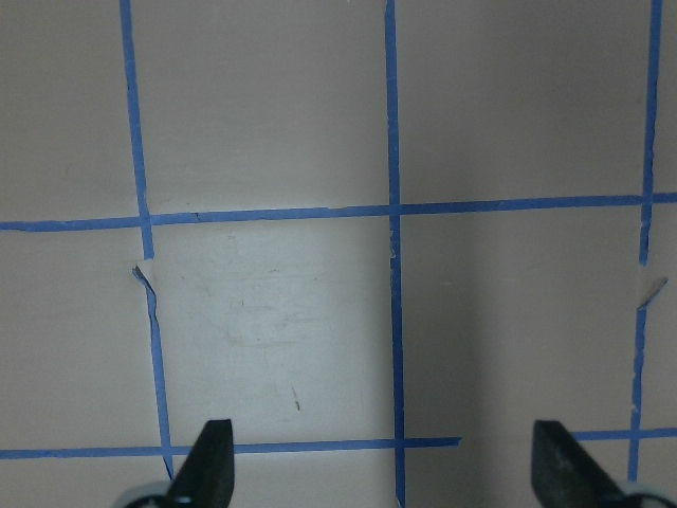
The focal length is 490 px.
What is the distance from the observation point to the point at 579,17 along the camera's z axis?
444 millimetres

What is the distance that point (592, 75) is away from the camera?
452 millimetres

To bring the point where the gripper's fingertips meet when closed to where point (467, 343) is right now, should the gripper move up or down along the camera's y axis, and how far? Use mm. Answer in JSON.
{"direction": "down", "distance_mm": 30}

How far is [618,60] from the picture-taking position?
0.449 meters

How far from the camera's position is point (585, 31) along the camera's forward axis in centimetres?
44.6

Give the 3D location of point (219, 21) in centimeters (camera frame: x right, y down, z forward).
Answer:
(-11.1, -21.4, 44.8)

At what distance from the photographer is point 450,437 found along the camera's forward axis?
0.505 metres

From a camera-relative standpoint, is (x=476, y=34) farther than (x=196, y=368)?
No

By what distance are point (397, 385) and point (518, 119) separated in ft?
0.932

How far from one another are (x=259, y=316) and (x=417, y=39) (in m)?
0.302

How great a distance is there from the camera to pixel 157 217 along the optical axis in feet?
1.557

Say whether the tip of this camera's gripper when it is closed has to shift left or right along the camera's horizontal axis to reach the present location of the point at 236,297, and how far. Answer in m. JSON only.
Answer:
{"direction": "left", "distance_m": 0.116}

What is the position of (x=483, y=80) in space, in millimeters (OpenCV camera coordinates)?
(132, -162, 454)

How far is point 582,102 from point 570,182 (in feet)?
0.244

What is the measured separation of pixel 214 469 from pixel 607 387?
485 millimetres

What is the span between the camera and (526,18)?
44.5cm

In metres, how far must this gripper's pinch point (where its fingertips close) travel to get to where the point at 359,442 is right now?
0.372

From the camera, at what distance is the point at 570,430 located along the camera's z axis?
0.502 metres

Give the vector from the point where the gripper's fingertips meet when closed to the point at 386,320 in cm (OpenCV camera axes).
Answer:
(3.3, 0.6, 32.7)

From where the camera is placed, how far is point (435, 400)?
49.9 cm

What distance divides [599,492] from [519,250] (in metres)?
0.389

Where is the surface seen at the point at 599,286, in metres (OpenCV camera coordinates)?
(0.252, 0.030, 0.480)

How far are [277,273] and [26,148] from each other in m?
0.266

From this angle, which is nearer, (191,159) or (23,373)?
(191,159)

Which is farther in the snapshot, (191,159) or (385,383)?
(385,383)
